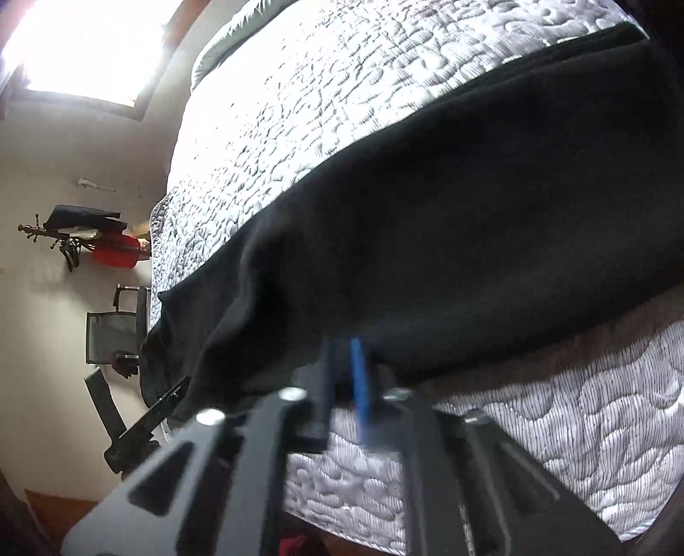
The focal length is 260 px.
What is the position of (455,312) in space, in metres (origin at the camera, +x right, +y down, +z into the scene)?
(0.050, 0.014, 0.109)

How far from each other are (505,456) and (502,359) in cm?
5.5

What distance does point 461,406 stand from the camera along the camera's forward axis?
10.6 centimetres

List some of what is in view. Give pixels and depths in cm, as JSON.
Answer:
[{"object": "pants", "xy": [427, 235], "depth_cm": 12.0}]

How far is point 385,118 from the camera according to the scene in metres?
0.146

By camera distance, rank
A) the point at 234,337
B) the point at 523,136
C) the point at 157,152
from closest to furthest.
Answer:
1. the point at 523,136
2. the point at 234,337
3. the point at 157,152

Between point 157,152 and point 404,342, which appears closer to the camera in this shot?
point 404,342

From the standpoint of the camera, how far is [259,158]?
0.856 ft

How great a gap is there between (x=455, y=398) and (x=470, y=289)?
0.173 feet

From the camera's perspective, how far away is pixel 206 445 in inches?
2.17

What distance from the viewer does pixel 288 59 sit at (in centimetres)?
30.2

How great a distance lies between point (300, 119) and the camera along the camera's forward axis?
8.55 inches

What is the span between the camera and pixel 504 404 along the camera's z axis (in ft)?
0.302

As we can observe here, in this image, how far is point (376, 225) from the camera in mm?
136

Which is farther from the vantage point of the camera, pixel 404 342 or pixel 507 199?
pixel 404 342

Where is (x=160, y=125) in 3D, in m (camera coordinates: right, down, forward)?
(-1.543, -1.298, 1.503)

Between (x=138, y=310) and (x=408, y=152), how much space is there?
207.0cm

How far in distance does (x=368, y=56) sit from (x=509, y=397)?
10.14 inches
